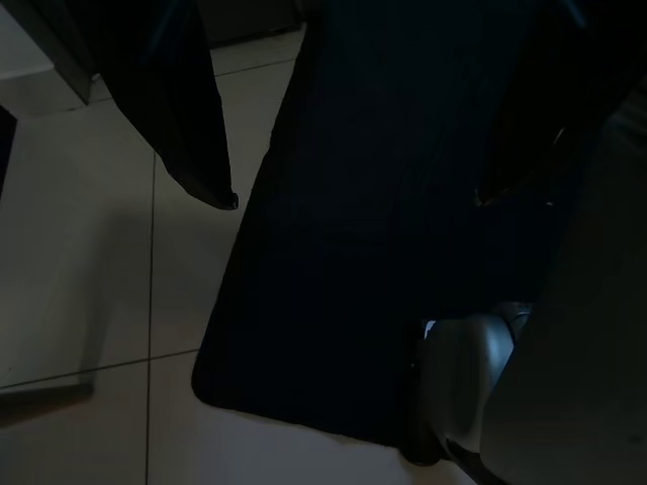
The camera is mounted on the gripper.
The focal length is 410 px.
what is distance between the surface at x=573, y=20 and the surface at x=467, y=444
[inches] Number only.
10.3
Guess how far the surface at x=573, y=20 is from the lens. [inches] Number only.
2.7
Is the surface at x=273, y=34 at less than 20in from the camera?
No.
